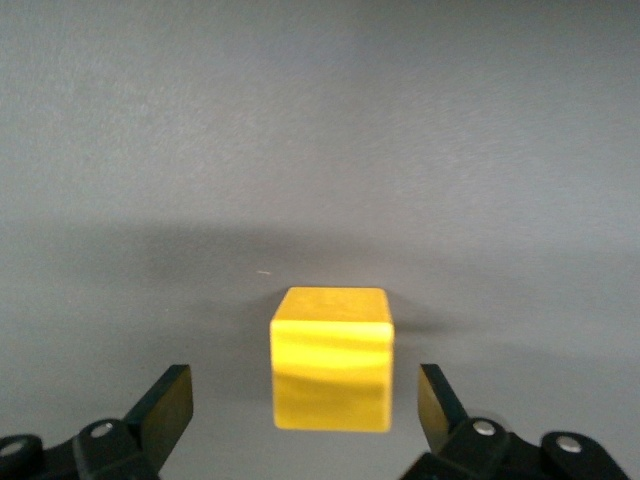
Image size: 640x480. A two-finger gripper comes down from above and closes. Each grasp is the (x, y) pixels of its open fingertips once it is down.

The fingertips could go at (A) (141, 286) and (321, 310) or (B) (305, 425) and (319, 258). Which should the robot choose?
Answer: B

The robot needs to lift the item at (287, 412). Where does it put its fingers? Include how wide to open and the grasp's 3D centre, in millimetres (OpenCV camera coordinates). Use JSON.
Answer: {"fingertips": [[260, 344], [407, 347]], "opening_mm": 70, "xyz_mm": [5, 50, 185]}

